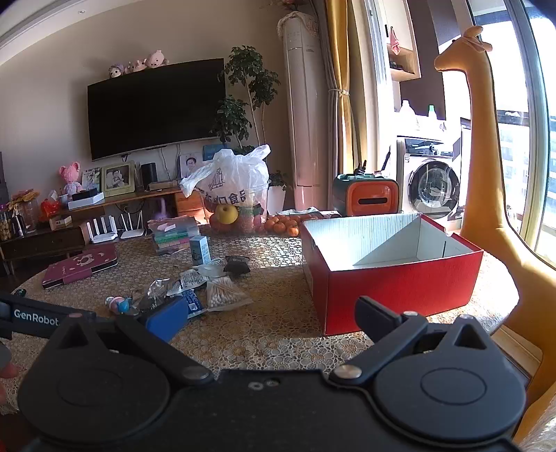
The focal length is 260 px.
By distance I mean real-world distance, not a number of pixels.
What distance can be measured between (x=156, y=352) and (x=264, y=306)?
38.1 cm

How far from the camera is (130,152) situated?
1.833 metres

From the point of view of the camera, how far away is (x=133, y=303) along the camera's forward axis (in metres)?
0.409

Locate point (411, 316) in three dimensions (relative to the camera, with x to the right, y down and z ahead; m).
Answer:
(0.050, 0.029, 0.082)

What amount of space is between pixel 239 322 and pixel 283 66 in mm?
2038

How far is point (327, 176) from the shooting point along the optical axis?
180.7cm

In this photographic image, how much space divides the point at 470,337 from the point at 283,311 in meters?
0.363

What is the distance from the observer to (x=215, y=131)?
1777 millimetres

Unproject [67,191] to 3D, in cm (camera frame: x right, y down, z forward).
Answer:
(-178.6, -39.7, 170.6)

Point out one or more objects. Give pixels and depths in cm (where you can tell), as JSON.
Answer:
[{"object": "tall yellow giraffe toy", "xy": [493, 173]}, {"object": "small upright blue-white box", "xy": [199, 250], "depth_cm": 55.8}, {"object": "open red box", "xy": [392, 288], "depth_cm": 32.1}]

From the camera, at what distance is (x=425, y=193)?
1802 mm

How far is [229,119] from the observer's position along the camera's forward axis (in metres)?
1.683

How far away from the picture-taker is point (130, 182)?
1.893 m

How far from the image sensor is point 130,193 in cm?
183.3

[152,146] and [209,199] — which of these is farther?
[152,146]

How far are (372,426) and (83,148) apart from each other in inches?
97.94

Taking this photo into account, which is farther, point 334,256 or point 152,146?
point 152,146

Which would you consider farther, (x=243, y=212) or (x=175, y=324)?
(x=243, y=212)
